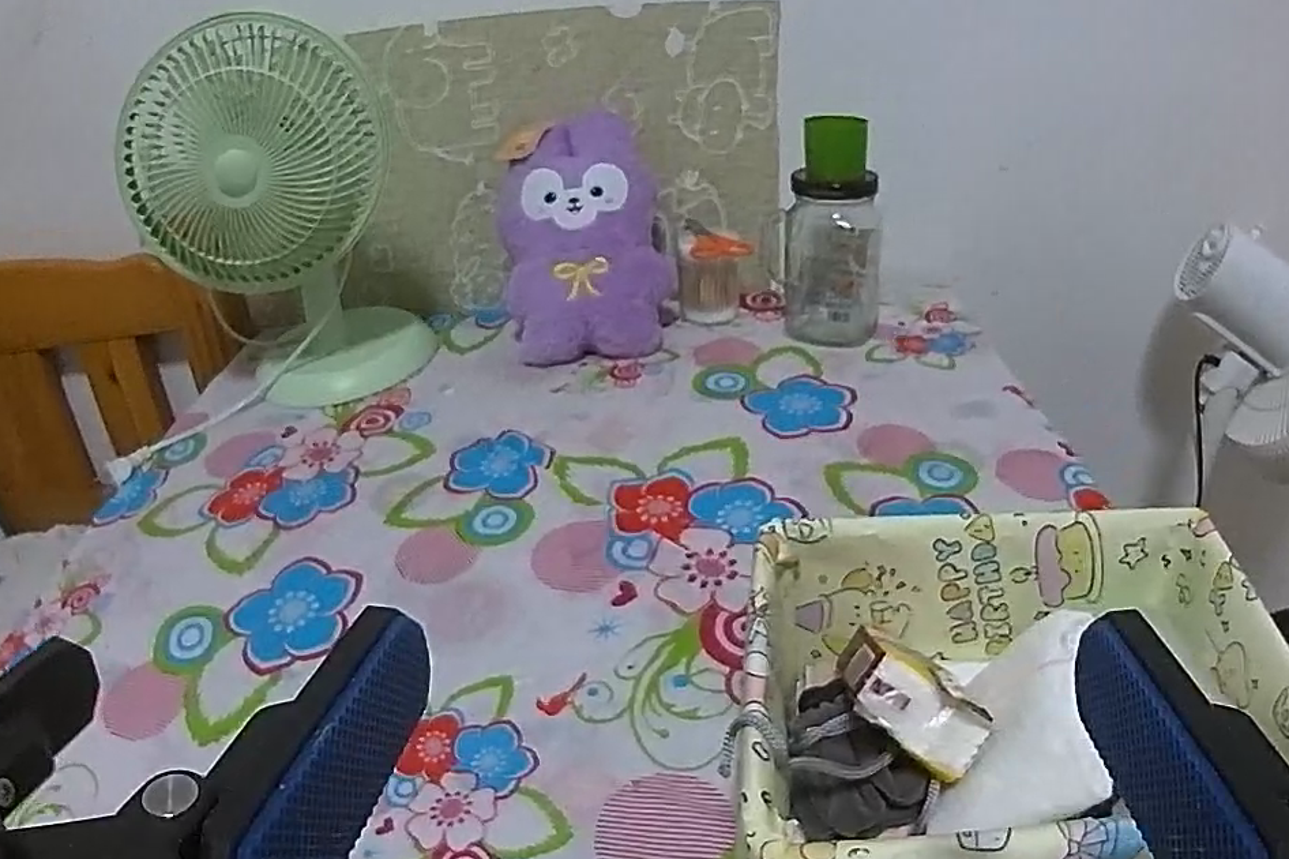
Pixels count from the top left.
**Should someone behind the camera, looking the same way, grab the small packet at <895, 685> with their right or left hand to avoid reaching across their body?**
right

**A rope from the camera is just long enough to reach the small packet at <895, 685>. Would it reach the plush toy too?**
no

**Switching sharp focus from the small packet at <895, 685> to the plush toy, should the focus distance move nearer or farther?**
farther

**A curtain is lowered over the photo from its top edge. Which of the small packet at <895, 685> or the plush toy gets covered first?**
the plush toy

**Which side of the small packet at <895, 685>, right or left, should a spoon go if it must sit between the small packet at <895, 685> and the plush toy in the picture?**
left

